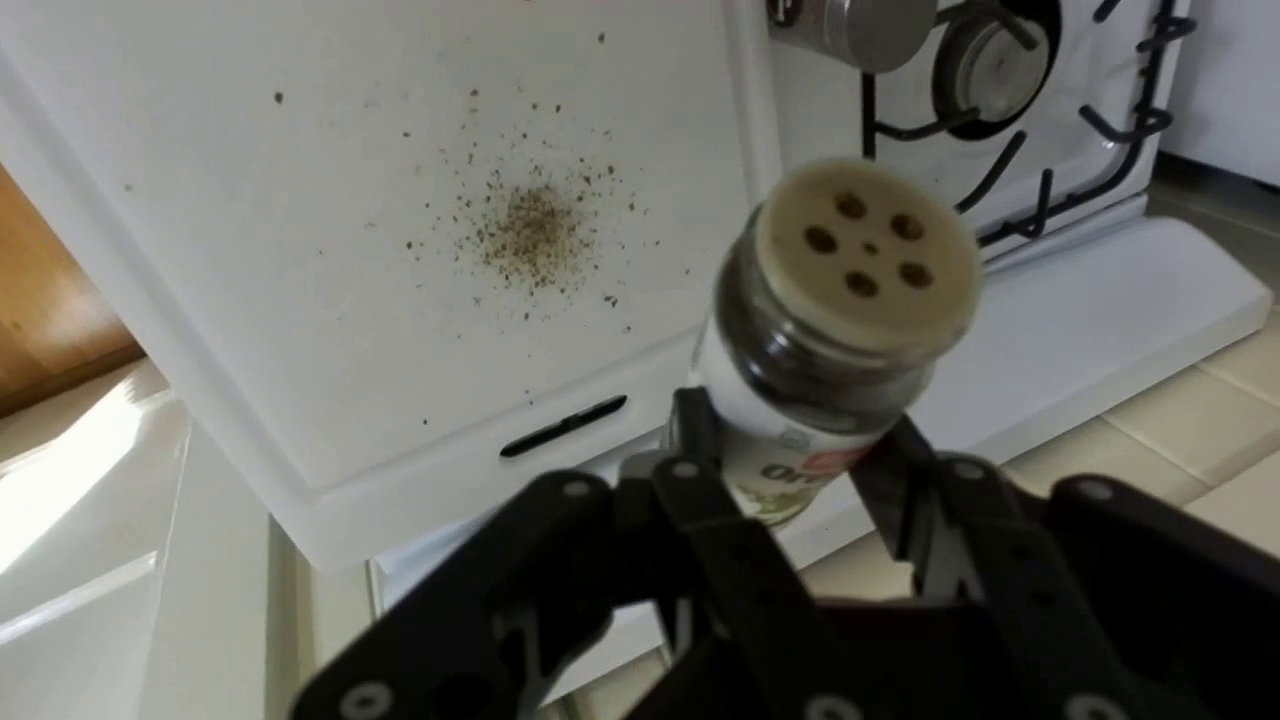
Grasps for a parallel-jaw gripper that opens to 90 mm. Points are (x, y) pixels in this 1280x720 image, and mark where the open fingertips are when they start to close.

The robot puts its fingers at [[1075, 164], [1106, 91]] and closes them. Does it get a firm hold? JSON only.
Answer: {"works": true}

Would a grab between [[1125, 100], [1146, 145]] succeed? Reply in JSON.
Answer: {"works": true}

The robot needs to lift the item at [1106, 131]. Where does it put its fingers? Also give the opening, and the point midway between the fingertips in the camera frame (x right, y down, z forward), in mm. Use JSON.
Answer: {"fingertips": [[1091, 153], [1108, 110]], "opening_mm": 29, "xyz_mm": [304, -154, 492]}

